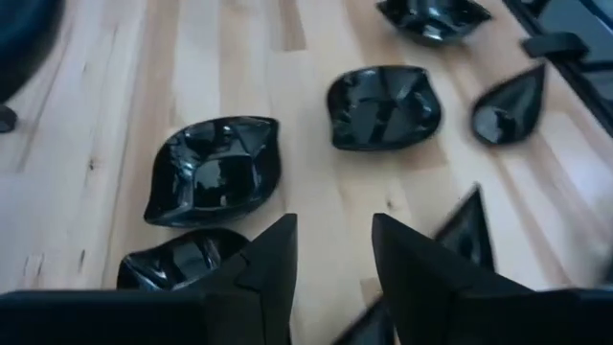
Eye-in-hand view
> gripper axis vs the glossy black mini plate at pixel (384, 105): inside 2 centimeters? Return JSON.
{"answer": false}
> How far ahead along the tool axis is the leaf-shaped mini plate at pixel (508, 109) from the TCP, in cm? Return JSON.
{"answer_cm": 16.2}
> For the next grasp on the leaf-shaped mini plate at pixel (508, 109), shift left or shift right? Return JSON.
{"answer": "right"}
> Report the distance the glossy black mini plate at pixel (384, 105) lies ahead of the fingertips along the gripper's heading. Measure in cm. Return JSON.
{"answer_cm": 15.5}
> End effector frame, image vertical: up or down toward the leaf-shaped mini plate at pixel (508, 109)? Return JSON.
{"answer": "up"}
